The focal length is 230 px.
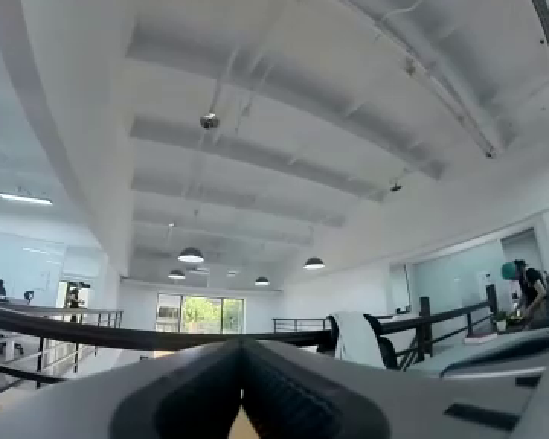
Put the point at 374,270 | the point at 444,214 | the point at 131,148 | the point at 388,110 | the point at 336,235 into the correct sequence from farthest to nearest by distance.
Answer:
the point at 336,235 > the point at 374,270 > the point at 444,214 > the point at 131,148 > the point at 388,110

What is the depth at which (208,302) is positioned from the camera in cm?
566.8

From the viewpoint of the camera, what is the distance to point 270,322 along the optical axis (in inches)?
238.63

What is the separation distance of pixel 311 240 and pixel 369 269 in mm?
1795

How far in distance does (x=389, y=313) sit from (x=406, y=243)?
168.0cm

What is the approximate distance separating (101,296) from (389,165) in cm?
648.0

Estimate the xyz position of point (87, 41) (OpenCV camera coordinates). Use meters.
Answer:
(-1.266, -1.307, 1.064)

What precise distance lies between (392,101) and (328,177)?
1974mm

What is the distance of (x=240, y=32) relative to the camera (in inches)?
79.55

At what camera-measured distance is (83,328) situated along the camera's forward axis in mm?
646

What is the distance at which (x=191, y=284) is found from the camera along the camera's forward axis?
571.6 cm

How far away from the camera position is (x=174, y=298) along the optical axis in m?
5.41

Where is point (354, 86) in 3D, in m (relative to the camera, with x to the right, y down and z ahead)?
(1.061, -1.692, 2.707)

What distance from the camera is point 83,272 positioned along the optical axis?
393.1 centimetres

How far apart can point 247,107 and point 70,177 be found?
2.04 metres

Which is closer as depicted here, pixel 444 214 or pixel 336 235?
pixel 444 214

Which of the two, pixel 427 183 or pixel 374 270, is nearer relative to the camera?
pixel 427 183

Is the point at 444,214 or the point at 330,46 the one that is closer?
the point at 330,46

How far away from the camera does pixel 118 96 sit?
84.93 inches

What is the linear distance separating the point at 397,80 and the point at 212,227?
4.89 metres

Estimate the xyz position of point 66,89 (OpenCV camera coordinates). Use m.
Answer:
(-1.338, -0.899, 1.028)

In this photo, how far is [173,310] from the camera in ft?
17.24

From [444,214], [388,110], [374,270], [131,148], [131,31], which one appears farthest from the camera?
[374,270]
